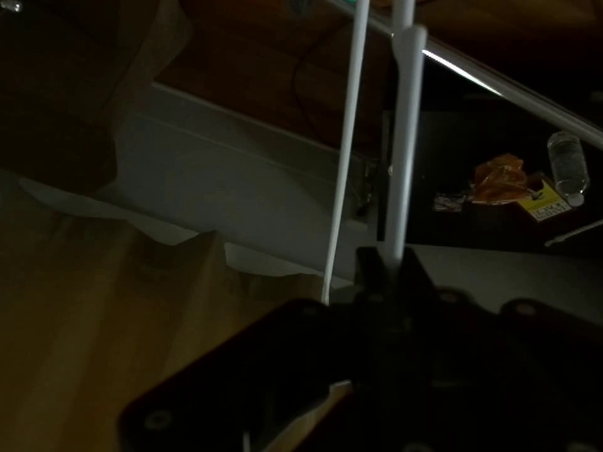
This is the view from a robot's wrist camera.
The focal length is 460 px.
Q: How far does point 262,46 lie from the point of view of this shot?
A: 58.7in.
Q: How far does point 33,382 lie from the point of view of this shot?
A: 36.6in.
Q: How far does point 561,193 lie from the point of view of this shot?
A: 38.1in.
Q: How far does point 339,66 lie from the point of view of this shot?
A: 58.9in.
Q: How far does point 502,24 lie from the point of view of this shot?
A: 50.6in.
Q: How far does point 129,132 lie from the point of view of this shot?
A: 60.4in.
